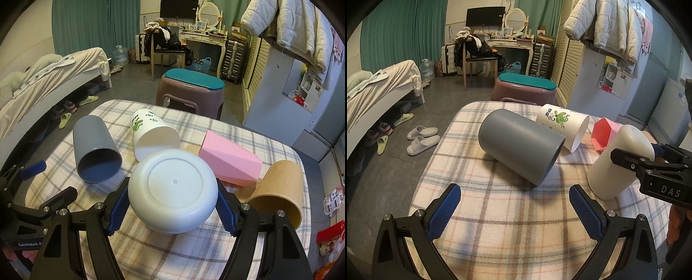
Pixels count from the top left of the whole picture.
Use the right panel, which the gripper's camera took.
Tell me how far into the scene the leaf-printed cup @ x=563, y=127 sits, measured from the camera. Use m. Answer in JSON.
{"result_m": 0.195}
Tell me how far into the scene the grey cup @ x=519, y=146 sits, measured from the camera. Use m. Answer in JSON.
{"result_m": 0.141}
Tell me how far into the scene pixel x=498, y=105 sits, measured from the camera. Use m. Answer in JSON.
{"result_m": 0.314}
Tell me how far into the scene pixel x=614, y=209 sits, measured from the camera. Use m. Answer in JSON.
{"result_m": 0.145}
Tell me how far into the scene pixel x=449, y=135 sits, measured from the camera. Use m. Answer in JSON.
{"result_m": 0.223}
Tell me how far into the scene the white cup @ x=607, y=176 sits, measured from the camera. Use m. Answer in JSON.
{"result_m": 0.140}
